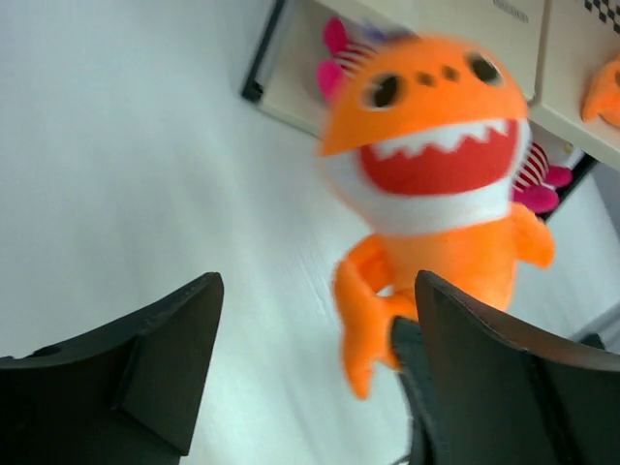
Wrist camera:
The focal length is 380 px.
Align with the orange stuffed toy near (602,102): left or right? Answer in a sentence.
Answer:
With the gripper as reference, the orange stuffed toy near (602,102) sits to the right.
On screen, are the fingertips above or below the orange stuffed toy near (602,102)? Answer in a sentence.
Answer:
In the frame, the fingertips are below the orange stuffed toy near (602,102).
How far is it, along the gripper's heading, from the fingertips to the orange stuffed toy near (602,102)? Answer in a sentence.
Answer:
The fingertips would come level with the orange stuffed toy near (602,102) after a forward move of 25.5 cm.
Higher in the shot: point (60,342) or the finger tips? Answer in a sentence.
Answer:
In the shot, the finger tips appear higher than point (60,342).
